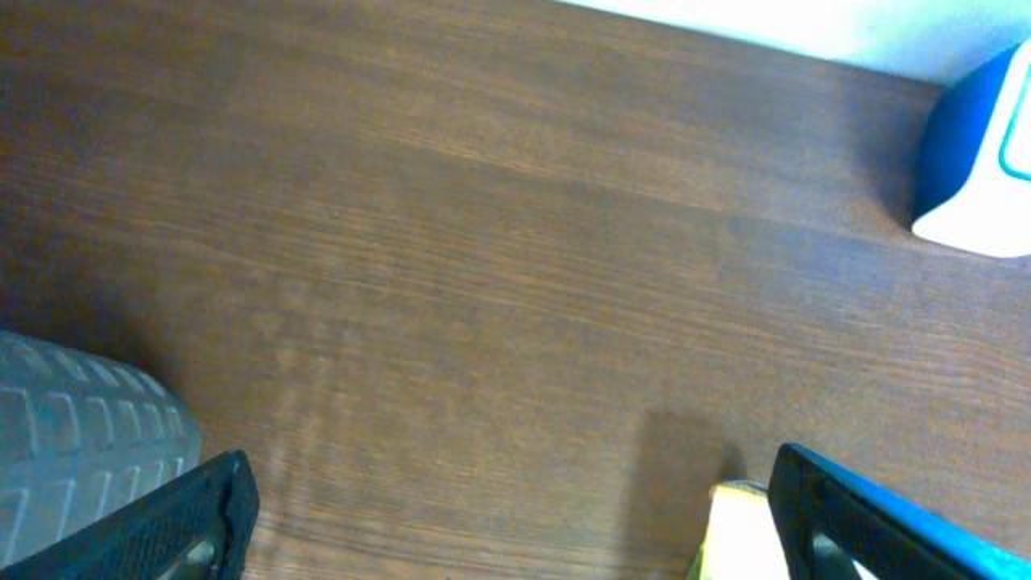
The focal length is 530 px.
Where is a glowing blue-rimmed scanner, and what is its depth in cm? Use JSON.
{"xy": [975, 152], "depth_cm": 34.3}
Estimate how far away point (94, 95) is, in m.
0.369
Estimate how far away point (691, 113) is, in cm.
40.4
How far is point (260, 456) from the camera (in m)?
0.324
